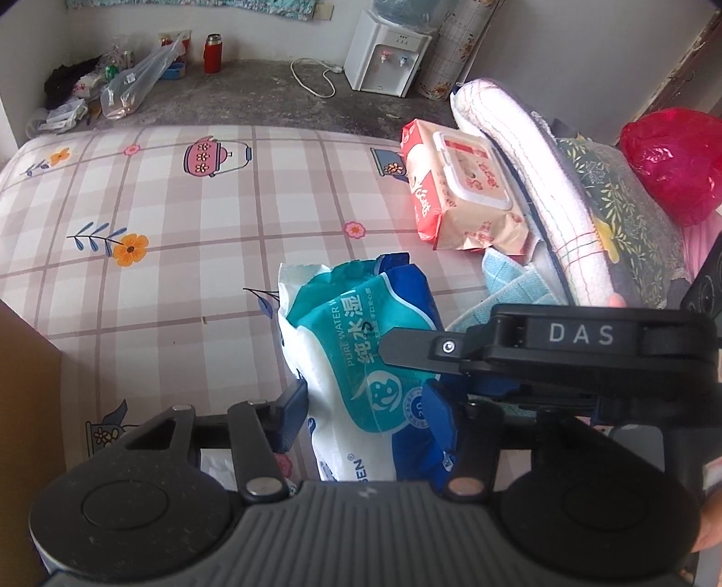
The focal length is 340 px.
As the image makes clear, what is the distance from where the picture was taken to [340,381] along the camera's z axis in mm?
138

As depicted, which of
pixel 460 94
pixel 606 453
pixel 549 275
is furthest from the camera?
pixel 460 94

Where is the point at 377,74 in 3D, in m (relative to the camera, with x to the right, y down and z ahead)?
(0.067, -0.973, 1.297)

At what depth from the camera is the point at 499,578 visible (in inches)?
1.34

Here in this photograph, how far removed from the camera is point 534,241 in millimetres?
337

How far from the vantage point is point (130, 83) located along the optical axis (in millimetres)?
910

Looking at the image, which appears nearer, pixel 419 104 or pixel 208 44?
pixel 208 44

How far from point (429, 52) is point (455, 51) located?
129mm

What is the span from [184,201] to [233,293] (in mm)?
117

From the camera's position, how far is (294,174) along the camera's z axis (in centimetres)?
34.8

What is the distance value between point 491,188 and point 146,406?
37.6cm

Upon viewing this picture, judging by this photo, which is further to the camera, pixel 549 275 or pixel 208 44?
pixel 208 44

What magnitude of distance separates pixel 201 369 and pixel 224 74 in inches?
59.53

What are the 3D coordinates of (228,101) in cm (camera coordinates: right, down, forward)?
(-51.8, -75.2, 111.6)

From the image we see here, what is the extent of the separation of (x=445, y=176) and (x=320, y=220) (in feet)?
0.44

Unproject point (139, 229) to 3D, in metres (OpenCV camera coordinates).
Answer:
(-0.207, -0.061, 0.270)

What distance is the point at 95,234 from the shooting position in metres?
0.25

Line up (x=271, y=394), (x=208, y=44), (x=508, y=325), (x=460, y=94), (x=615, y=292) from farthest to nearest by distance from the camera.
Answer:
(x=208, y=44), (x=460, y=94), (x=615, y=292), (x=271, y=394), (x=508, y=325)

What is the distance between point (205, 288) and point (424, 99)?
160.7cm

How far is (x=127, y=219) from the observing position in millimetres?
271

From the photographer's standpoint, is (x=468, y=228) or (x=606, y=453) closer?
(x=606, y=453)

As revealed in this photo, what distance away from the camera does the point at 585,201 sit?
0.32 metres

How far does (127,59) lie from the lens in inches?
38.13
